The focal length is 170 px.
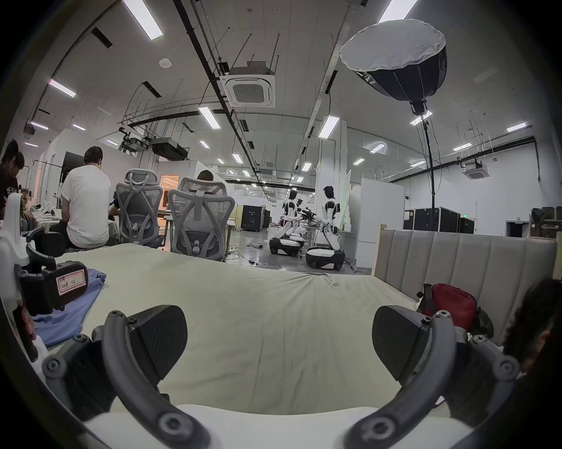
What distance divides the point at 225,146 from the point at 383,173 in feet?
24.562

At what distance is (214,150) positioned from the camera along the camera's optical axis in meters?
7.111

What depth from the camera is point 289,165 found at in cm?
797.9

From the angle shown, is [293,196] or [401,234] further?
[293,196]

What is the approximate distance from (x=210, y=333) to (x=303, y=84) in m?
5.616

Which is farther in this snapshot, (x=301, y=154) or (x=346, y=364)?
(x=301, y=154)

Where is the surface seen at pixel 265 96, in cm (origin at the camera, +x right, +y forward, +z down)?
(-31.7, 269.0, -256.2)

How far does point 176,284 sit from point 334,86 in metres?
5.676

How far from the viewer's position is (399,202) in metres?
2.701

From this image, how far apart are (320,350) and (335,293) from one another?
423 mm

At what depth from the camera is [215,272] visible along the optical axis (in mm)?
855

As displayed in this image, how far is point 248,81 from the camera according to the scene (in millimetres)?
2250

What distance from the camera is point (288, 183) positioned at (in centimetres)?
789.3

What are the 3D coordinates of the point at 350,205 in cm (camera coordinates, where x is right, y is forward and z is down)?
(157.2, 355.7, -43.5)

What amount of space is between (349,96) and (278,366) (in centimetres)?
605.2

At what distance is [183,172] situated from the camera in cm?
613.1

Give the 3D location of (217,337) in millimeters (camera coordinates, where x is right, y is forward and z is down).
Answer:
(-169, 354, 296)

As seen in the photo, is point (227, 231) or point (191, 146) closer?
point (227, 231)

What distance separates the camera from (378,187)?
2.767 metres

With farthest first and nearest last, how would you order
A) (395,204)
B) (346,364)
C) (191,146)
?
(191,146), (395,204), (346,364)

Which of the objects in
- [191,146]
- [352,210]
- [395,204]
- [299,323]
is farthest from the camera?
[191,146]

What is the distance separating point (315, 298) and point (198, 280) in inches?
21.46

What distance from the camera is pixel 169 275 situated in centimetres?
66.6
